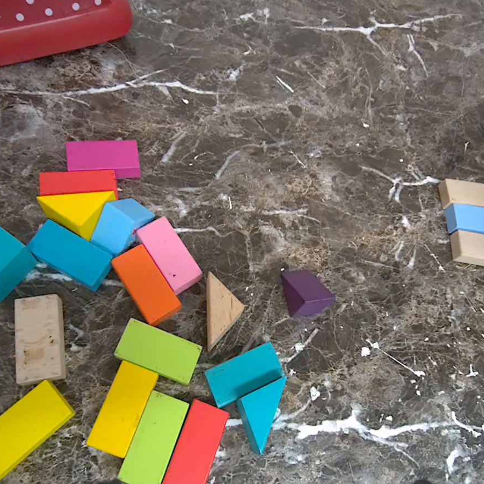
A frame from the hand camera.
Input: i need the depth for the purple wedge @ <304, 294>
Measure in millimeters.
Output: 310 millimeters
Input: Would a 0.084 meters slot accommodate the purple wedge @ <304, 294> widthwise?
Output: yes
